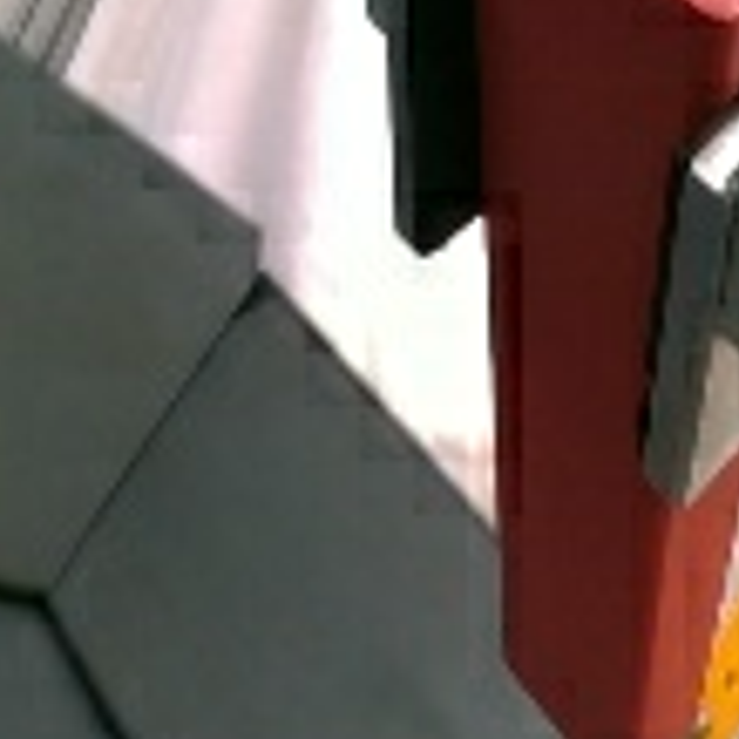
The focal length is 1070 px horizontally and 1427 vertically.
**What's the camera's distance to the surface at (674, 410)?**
122 mm

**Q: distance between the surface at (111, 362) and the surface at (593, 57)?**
494 mm

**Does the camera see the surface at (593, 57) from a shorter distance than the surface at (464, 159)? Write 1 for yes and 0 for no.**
1

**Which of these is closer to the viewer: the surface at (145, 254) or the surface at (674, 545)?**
the surface at (674, 545)

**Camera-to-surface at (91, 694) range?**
515 mm

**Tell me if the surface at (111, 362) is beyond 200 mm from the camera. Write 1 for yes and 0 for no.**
1

